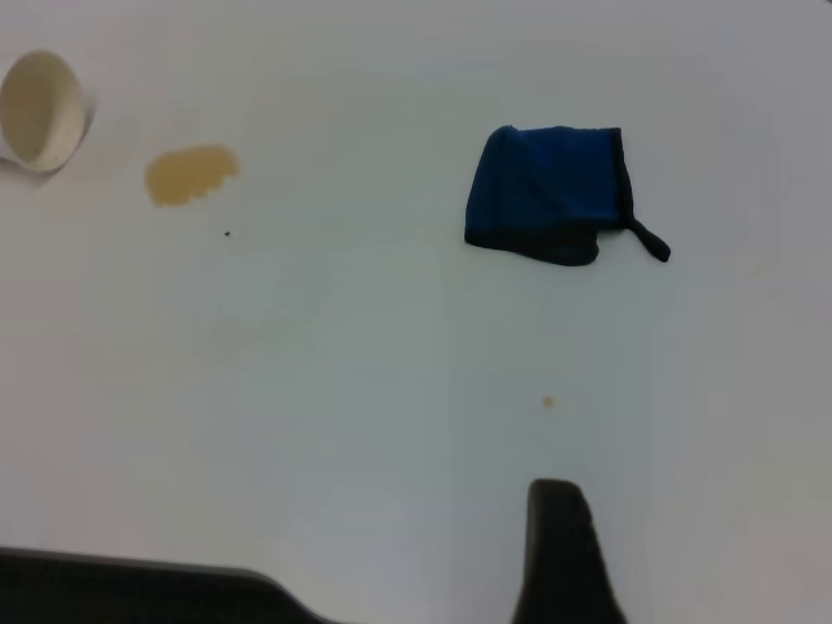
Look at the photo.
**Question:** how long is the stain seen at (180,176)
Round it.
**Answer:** about 7 centimetres

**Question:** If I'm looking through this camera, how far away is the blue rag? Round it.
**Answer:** about 60 centimetres

